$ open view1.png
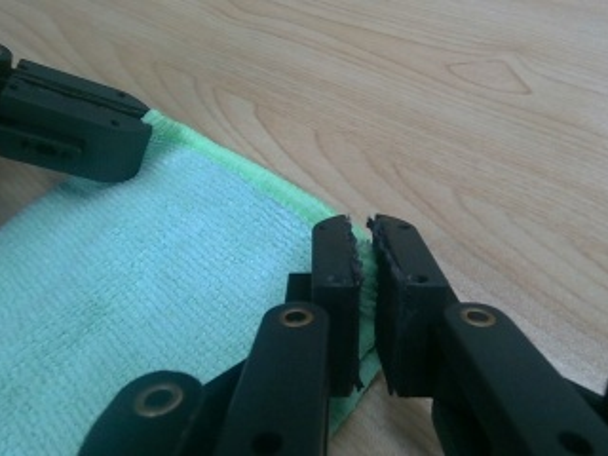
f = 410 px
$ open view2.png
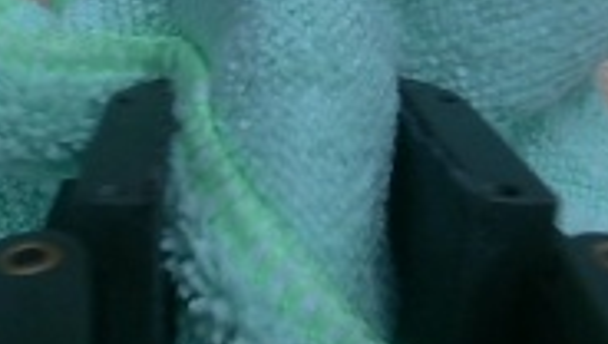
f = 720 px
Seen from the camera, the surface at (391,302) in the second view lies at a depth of 9.0 cm.
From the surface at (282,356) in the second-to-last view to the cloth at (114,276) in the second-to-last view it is 6.5 cm.
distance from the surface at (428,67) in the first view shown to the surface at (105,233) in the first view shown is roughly 12.5 cm
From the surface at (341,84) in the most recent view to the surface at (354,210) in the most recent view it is 1.5 cm.
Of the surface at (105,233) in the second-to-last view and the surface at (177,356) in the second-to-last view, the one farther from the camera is the surface at (105,233) in the second-to-last view.
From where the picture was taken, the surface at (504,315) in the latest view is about 7.8 cm away.
